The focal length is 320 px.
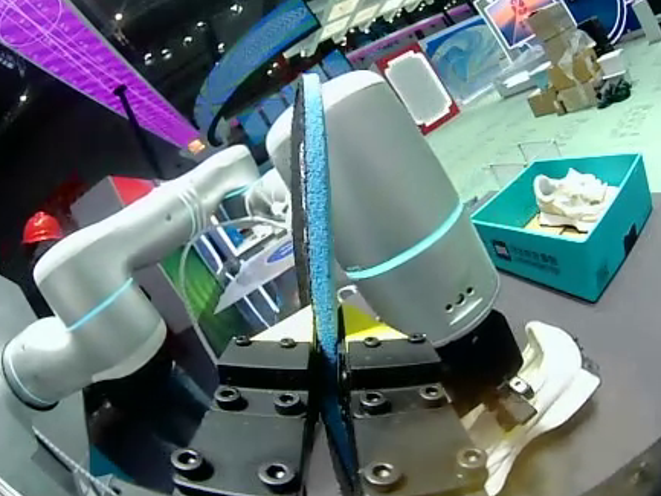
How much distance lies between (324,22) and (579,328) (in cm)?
914.9

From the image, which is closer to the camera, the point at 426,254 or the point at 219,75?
the point at 426,254

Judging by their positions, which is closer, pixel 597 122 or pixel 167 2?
pixel 597 122

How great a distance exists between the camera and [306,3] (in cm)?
657.2

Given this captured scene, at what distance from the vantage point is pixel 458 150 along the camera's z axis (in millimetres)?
5088

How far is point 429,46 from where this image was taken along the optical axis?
22.756 ft

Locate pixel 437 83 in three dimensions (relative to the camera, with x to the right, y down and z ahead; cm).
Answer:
(280.7, -415.7, 723.6)

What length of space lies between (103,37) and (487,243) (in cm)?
747.2

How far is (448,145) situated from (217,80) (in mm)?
5853

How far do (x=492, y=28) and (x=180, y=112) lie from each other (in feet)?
27.76

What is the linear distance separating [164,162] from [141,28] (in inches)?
133.77

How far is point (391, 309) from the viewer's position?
0.681 feet

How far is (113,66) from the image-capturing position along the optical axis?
17.617 ft

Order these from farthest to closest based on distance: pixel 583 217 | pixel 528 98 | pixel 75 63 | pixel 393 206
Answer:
1. pixel 75 63
2. pixel 528 98
3. pixel 583 217
4. pixel 393 206

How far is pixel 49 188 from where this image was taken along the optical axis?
15.920ft

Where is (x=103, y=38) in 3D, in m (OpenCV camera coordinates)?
(-4.776, -4.023, 4.372)

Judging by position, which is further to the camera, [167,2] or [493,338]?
[167,2]

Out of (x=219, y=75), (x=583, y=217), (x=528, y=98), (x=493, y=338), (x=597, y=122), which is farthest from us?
(x=219, y=75)

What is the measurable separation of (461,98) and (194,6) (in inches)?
279.63

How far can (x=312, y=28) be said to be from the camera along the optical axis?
674.8cm

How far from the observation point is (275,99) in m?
7.44

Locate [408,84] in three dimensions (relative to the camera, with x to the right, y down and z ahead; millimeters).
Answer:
(2011, -4079, 7281)

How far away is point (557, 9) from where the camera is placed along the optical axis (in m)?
2.44
